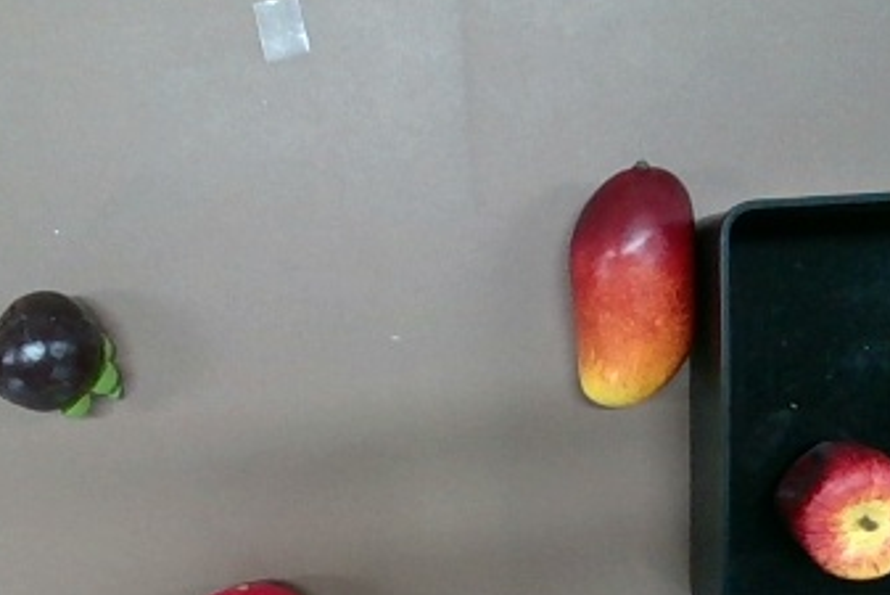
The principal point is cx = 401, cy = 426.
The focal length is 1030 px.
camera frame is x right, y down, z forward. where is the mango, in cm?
(11.0, -7.0, 49.2)

